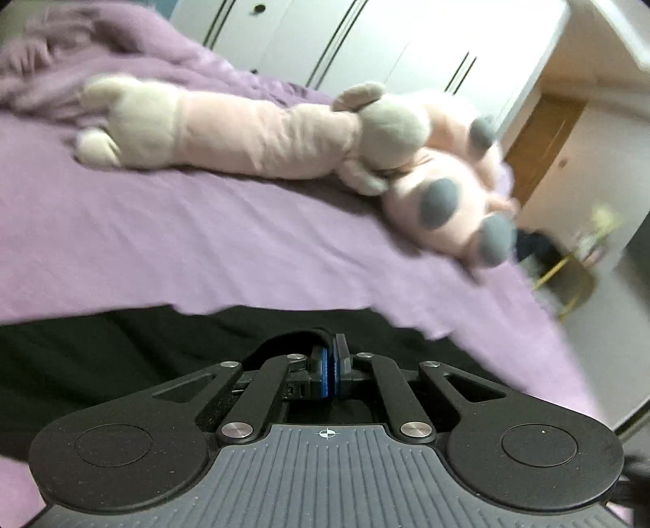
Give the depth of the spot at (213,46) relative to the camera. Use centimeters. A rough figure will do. Around 155 cm.
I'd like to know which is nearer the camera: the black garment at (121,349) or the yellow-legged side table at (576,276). The black garment.
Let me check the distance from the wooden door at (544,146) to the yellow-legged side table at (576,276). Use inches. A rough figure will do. Around 69 in.
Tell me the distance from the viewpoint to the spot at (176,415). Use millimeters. Around 62 mm.
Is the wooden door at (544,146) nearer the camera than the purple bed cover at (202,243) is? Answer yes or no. No.
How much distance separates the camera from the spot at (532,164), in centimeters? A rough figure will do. Around 274 cm.
